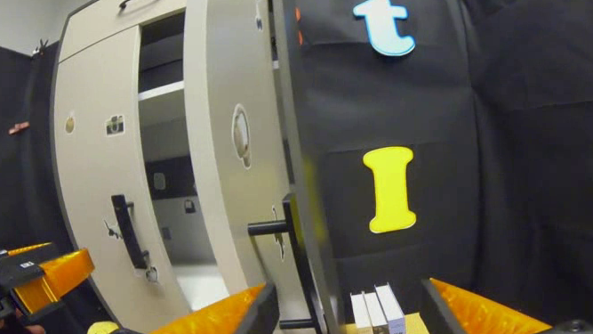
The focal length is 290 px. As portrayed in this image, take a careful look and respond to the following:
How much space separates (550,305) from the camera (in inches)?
9.67

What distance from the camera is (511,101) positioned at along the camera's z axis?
12.91 inches

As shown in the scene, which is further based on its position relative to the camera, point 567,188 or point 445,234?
point 445,234

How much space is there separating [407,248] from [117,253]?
43.9 centimetres

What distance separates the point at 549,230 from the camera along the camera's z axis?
266mm

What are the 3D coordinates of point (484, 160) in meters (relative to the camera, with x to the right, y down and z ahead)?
(0.320, -0.010, 0.413)

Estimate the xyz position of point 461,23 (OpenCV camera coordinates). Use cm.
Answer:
(30.6, -31.6, 41.5)

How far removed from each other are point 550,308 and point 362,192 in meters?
0.386

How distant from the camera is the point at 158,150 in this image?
0.369 meters

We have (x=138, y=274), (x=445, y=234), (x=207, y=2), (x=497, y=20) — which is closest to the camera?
(x=207, y=2)

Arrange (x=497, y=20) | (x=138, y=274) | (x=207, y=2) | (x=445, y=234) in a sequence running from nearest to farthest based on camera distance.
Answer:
(x=207, y=2)
(x=138, y=274)
(x=497, y=20)
(x=445, y=234)

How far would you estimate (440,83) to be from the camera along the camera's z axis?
0.427m

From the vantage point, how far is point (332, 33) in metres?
0.429

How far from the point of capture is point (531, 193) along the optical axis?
0.306 m

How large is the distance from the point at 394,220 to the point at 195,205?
0.316 meters

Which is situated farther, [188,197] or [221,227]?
[188,197]

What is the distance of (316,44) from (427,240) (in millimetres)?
427

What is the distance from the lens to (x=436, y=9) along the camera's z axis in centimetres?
42.2

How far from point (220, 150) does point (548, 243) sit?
429mm

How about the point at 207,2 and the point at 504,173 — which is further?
the point at 504,173

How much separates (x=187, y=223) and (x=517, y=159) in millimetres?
497

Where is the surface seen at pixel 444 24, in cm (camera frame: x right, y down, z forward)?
(26.6, -30.7, 42.1)

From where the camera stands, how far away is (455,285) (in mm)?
455
